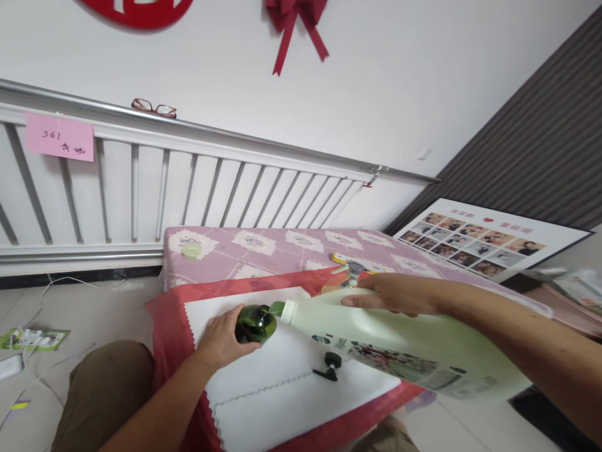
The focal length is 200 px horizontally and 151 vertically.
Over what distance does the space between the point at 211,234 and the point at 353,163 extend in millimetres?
868

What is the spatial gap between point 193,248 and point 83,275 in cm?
73.3

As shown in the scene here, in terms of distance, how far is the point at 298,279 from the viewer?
2.408 feet

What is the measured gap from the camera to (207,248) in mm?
690

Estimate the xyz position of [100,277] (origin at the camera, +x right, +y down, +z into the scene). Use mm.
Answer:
(-1016, 363, 744)

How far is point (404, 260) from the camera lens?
1292 mm

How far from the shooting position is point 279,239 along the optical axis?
3.293 ft

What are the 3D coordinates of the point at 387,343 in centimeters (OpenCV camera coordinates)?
(10.7, 21.0, 32.5)

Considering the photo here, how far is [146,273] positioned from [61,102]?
1.061 meters

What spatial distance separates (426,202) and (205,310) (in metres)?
1.879

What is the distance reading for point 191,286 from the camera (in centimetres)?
48.9

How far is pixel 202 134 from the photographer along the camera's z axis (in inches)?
23.54

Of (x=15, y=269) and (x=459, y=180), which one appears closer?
(x=15, y=269)

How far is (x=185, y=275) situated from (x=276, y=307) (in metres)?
0.306

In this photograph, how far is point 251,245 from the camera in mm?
844

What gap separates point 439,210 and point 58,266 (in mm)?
2350

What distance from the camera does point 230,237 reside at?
33.12 inches

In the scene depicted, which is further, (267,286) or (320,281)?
(320,281)

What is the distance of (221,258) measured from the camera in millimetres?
667

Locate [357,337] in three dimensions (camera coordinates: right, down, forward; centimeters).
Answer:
(7.4, 21.3, 33.2)
